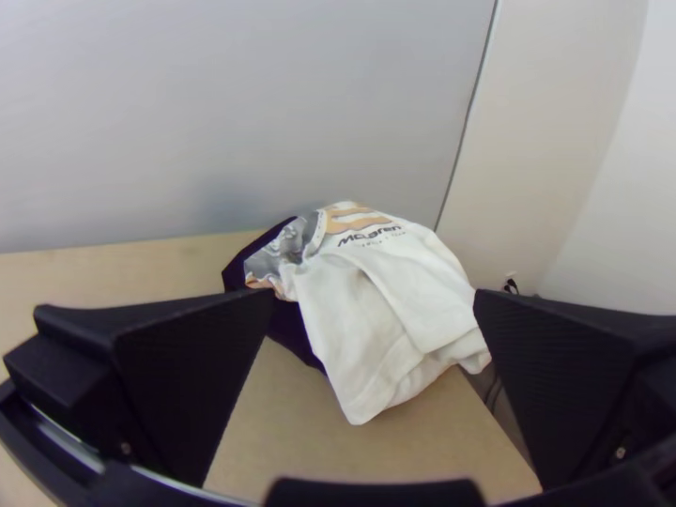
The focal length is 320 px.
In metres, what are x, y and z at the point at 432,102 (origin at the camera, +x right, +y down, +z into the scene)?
(0.189, -0.307, 0.587)

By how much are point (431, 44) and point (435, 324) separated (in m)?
0.518

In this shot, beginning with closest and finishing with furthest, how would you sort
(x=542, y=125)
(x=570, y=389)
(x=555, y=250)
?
(x=570, y=389) < (x=542, y=125) < (x=555, y=250)

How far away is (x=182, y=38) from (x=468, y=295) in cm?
51.4

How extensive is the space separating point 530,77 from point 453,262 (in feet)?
2.022

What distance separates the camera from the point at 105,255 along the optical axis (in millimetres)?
446

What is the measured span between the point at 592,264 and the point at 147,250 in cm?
166.8

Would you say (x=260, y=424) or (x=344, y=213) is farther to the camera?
(x=344, y=213)

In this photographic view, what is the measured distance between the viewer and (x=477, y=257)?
1.029m

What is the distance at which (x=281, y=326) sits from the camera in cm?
34.6

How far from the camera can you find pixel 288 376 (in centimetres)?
35.2

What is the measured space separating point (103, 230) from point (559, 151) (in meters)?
1.266

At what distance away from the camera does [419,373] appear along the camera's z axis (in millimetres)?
294

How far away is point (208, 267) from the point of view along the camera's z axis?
0.471 metres

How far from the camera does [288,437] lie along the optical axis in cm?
29.3

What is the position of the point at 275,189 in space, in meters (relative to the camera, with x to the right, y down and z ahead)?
(-0.119, -0.118, 0.592)

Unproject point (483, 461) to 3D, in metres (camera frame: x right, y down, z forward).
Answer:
(0.147, 0.236, 0.274)

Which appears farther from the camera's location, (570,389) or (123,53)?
(123,53)

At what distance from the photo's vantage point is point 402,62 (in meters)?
0.509

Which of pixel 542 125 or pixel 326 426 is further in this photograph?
pixel 542 125

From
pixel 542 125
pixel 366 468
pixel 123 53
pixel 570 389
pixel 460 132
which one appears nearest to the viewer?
pixel 570 389

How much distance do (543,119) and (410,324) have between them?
81.5 cm

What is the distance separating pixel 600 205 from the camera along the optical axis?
3.572 ft
